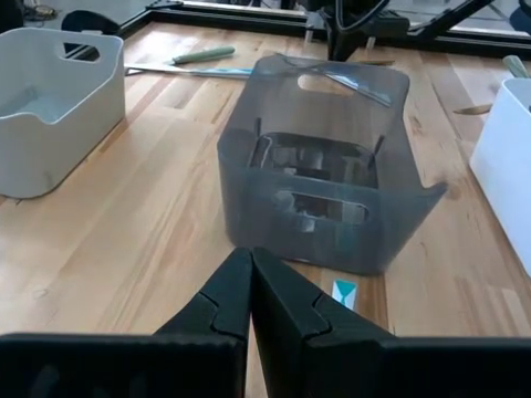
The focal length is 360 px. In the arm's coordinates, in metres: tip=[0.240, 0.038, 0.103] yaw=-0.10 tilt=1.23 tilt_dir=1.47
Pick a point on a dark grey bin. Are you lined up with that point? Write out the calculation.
Dark grey bin: at (330, 203)
Going straight down, the gripper lands: below the picture
Error right in the picture: about 0.057 m
Error up in the picture: about 0.094 m
Picture right, in the arm's axes = (cos(yaw), sin(yaw)) = (cos(-0.10), sin(-0.10)) = (0.995, -0.100)
Picture up, in the arm's axes = (-sin(yaw), cos(yaw)) = (0.100, 0.995)
Move = error right * picture right + error up * picture up = 0.057 * (0.995, -0.100) + 0.094 * (0.100, 0.995) = (0.066, 0.088) m
Target = tip + move = (0.240, 0.038) + (0.066, 0.088) = (0.306, 0.126) m
Distance to move = sqrt(0.066^2 + 0.088^2) = 0.110 m
Lined up (within 0.02 m)? 0.110 >= 0.02, so no
